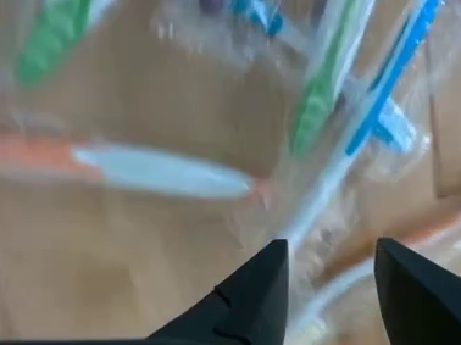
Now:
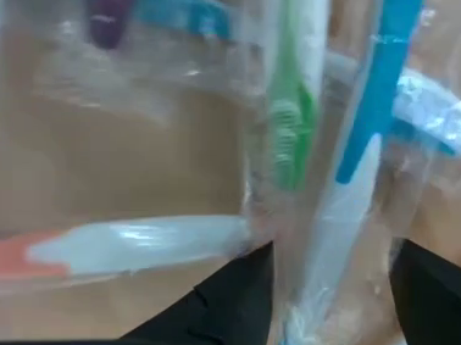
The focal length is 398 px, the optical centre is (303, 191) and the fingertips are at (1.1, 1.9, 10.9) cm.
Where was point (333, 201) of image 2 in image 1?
[337, 166]
